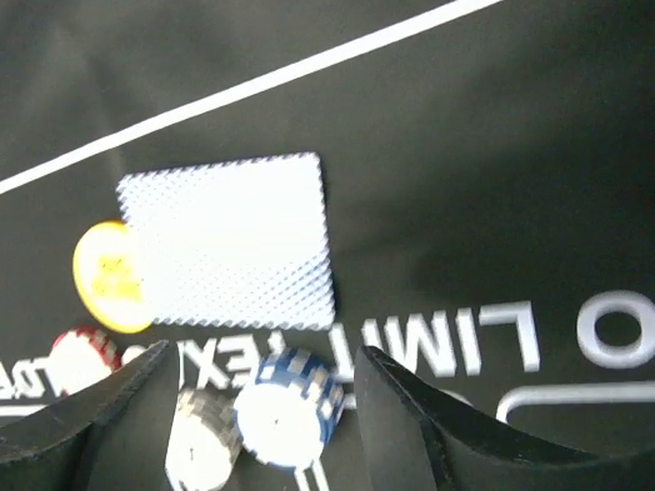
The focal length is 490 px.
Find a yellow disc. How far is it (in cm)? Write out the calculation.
Pixel: (105, 271)
Edges: (94, 226), (122, 332)
Span in pixels = √((122 - 94)² + (332 - 226)²) = 110 px
True span ≈ 5.1 cm
Depth = focal length · true span / span in pixels = 490 · 5.1 / 110 = 22.7 cm
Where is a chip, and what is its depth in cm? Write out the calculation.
Pixel: (288, 411)
Edges: (247, 384), (332, 435)
Span in pixels = √((332 - 247)² + (435 - 384)²) = 99 px
True span ≈ 3.8 cm
Depth = focal length · true span / span in pixels = 490 · 3.8 / 99 = 18.8 cm
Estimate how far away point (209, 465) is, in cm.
22.1
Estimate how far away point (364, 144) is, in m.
0.16
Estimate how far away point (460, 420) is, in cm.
8.8
